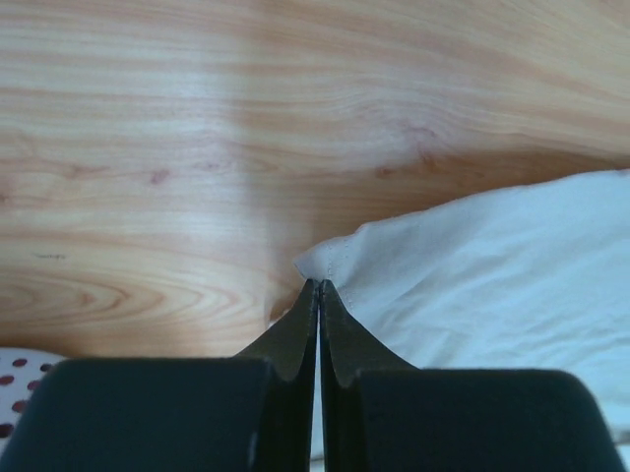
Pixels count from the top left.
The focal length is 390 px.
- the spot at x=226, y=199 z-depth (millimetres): 169
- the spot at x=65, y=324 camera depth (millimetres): 193
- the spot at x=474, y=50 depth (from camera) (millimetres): 150
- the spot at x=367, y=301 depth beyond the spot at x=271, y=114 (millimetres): 53
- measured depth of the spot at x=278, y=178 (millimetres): 167
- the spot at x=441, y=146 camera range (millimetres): 168
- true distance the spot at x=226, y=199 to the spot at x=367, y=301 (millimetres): 92
